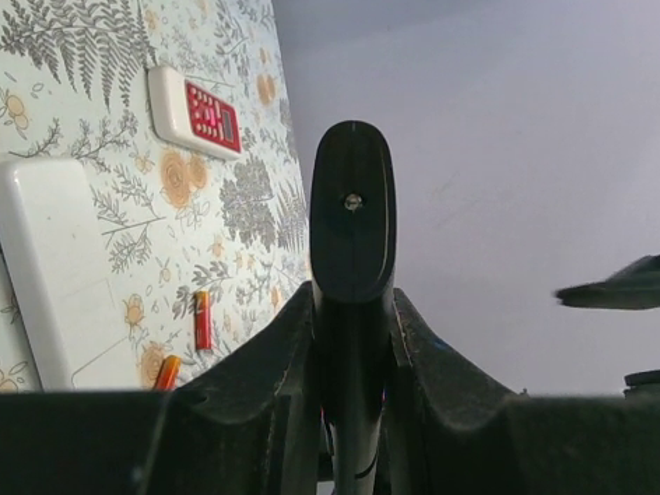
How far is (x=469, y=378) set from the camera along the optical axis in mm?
87

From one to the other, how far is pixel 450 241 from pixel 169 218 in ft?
1.602

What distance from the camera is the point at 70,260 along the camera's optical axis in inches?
10.49

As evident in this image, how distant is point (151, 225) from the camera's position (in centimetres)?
37.6

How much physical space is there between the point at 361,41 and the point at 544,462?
0.816m

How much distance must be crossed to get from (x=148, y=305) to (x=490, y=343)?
572 millimetres

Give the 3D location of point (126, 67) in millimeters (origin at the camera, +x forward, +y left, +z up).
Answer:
(372, 137, 121)

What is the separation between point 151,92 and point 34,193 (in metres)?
0.167

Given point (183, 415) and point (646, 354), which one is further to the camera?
point (646, 354)

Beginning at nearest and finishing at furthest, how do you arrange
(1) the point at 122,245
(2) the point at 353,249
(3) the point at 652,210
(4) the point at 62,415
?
(4) the point at 62,415 → (2) the point at 353,249 → (1) the point at 122,245 → (3) the point at 652,210

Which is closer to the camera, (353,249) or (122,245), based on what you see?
(353,249)

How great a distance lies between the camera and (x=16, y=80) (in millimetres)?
273

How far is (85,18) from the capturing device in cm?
33.5

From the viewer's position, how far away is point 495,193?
30.32 inches

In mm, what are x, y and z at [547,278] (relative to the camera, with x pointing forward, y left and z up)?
(769, -312, -45)

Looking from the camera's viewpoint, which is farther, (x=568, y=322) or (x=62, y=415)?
(x=568, y=322)

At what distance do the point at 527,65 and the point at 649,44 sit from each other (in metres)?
0.160

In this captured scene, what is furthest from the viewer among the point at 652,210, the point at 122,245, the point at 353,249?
the point at 652,210

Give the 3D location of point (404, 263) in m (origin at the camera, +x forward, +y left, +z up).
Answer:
(0.811, -0.112, -0.023)

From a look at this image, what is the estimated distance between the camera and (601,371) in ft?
2.515

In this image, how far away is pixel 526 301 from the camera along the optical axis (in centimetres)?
78.0

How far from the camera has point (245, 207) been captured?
552mm

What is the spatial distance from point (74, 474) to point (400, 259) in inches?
31.05
